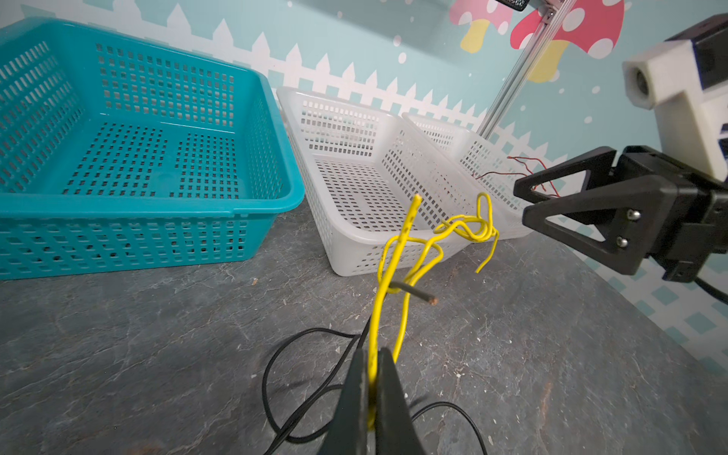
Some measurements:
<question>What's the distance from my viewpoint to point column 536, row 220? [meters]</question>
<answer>Roughly 0.205 m</answer>
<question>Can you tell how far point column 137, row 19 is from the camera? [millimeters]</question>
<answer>Roughly 375 mm</answer>
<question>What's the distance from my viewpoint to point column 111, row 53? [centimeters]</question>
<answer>Roughly 35.1 cm</answer>
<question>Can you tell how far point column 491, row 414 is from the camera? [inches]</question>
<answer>Roughly 10.3 in</answer>
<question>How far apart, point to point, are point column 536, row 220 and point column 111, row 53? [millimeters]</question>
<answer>Roughly 556 mm</answer>
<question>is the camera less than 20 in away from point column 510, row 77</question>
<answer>No</answer>
